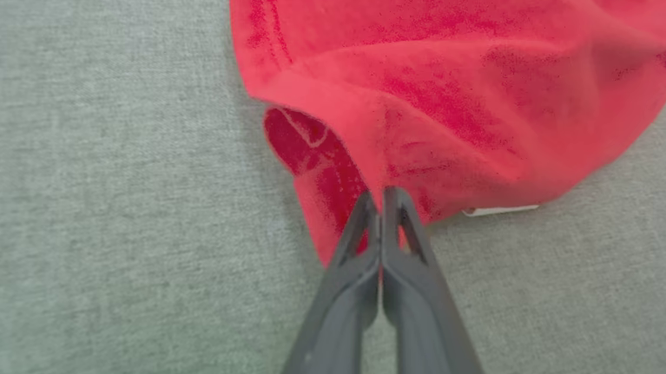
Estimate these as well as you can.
Give me the depth of the point at (636, 62). I need it in centimetres. Depth: 17.0 centimeters.
Point to the red shirt, then give the depth in centimetres. (462, 32), 14.3 centimeters
distance camera the point at (463, 36)
I need it in centimetres. Roughly 14.3 centimeters.
